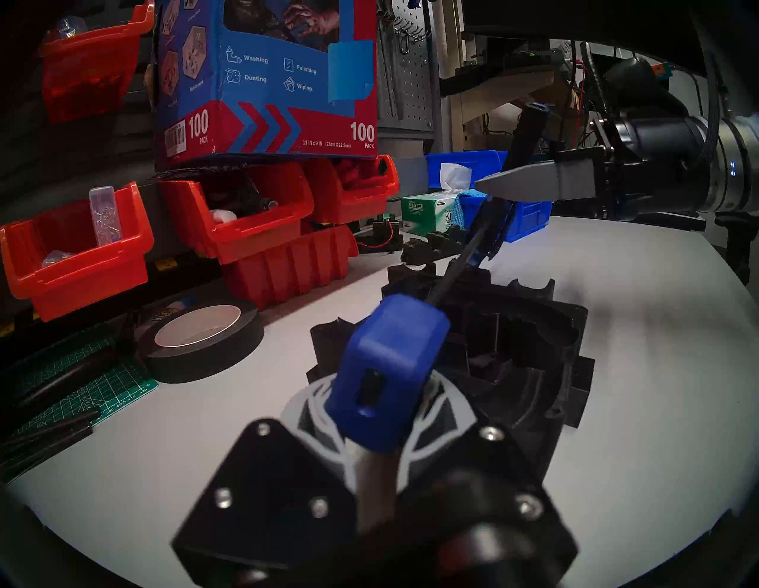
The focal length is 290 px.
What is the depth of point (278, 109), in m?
0.206
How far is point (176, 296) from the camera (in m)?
0.397
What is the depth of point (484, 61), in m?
0.603
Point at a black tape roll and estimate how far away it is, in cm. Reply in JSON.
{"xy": [199, 341], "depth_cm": 22.1}
